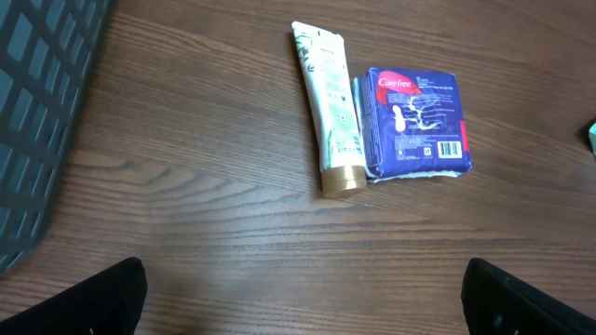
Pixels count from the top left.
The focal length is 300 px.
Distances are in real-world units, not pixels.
Between pixel 522,126 and pixel 452,278, the distance is twenty-six centimetres.
Pixel 228,313 lies at roughly thirty centimetres from the camera.
By my estimate, pixel 579,259 is forty-three centimetres from the camera.
In this image, the depth of pixel 522,126 is roughly forty-five centimetres.
